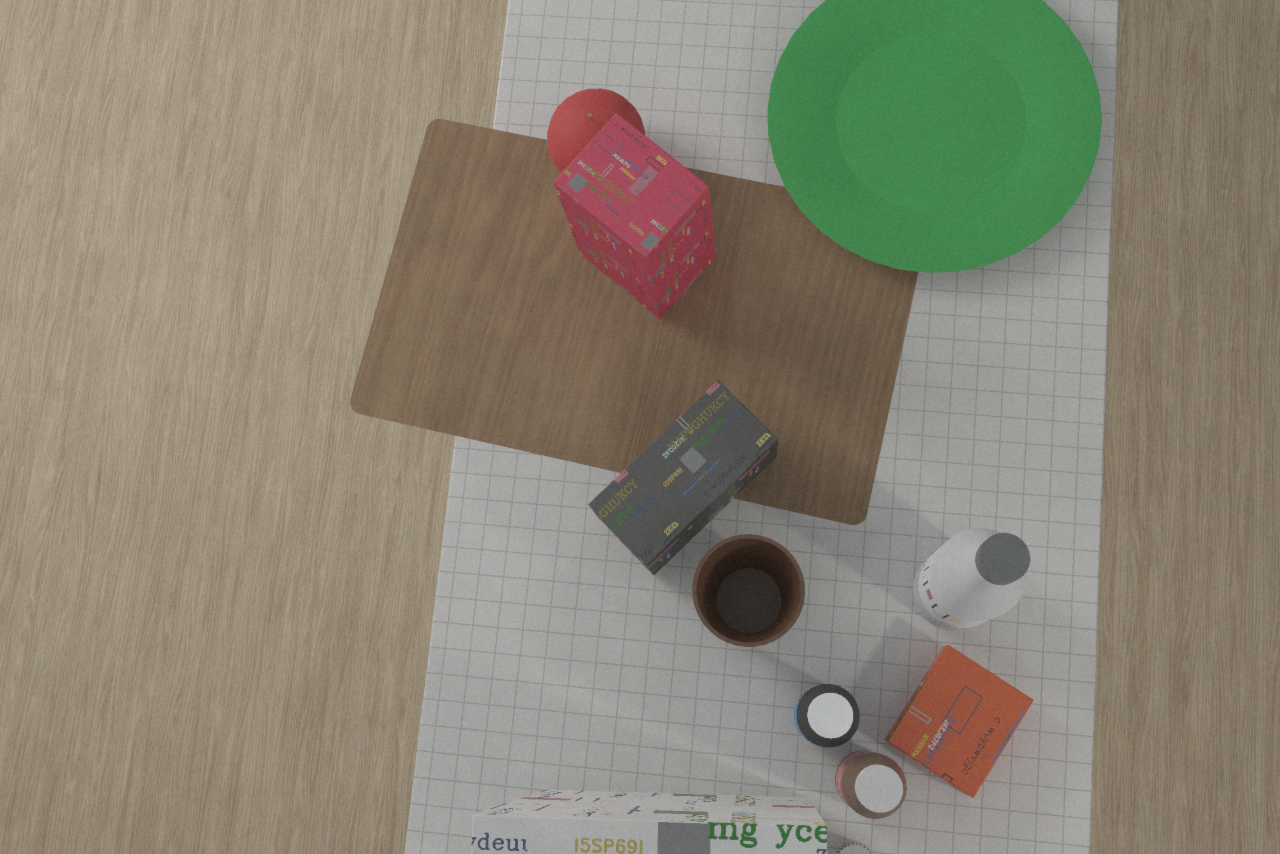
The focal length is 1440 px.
**Question:** What is the depth value of the bottle at <827, 715>?
**Answer:** about 97.0 centimeters

**Question:** Find the distance between the cup at <748, 590> and the camera.
**Answer:** about 109.7 centimeters

**Question:** What is the Euclidean distance between the cup at <748, 590> and the bottle at <827, 715>?
**Answer:** about 15.1 centimeters

**Question:** 50 centimeters: is the box at <959, 720> farther than that from the camera?
**Answer:** yes

**Question:** Find the distance between point <773, 475> and the camera.
**Answer:** about 111.6 centimeters

**Question:** How far away does point <610, 245> sit from the point where this was shot?
**Answer:** about 104.6 centimeters

**Question:** Say the depth of point <935, 139>.
**Answer:** about 115.6 centimeters

